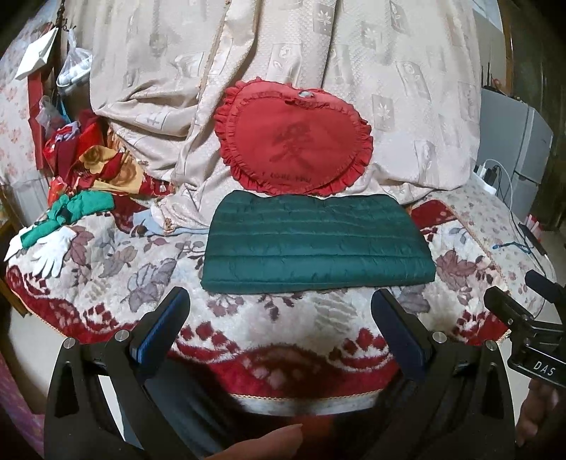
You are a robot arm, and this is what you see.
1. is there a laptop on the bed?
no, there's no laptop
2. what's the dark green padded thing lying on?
it's lying on the flowered bed cover.
3. Tell me how much more distant the spot at pixel (158, 191) is than the spot at pixel (292, 108). No need to be exact.
approx. 0.16 meters
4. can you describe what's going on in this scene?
two black grippers are reaching toward a bed with a red, cream and grey floral cover. a frilly red cushion and a dark green padded item are on it, with a pile of colorful fabrics off to the left. a patterned cream cloth hangs behind, and a tall grey appliance or cabinet stands on the right.
5. checking depth order, the spot at pixel (289, 157) or the spot at pixel (302, 361) nearer the camera?
the spot at pixel (302, 361)
6. I want the one farther from the camera, the dark green quilted jacket at (315, 244) or the red heart-shaped cushion at (294, 145).
the red heart-shaped cushion
7. Which is farther from the spot the photo was taken from, the spot at pixel (171, 334) or the flowered bed cover at (117, 269)?
the flowered bed cover at (117, 269)
